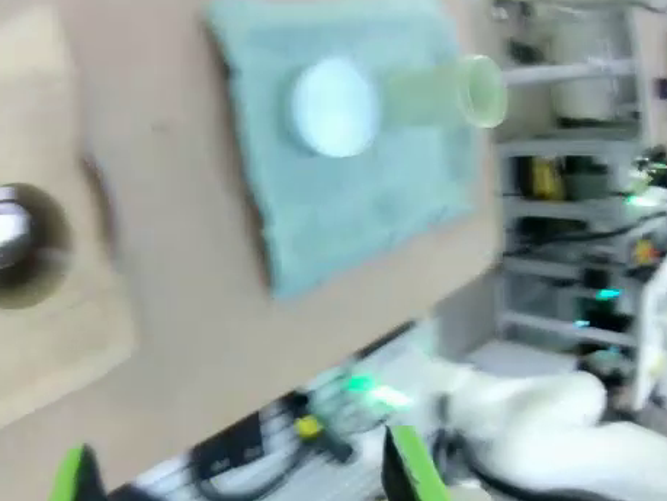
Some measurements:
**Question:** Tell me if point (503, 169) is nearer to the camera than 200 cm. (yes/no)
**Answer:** No.

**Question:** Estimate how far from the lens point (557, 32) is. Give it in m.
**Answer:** About 2.867 m.

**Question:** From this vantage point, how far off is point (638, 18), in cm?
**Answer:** About 160.9 cm.

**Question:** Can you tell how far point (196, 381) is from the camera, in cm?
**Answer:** About 57.8 cm.

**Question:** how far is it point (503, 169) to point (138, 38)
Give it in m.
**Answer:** About 2.174 m.

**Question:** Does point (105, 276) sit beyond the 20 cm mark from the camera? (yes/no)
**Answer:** Yes.

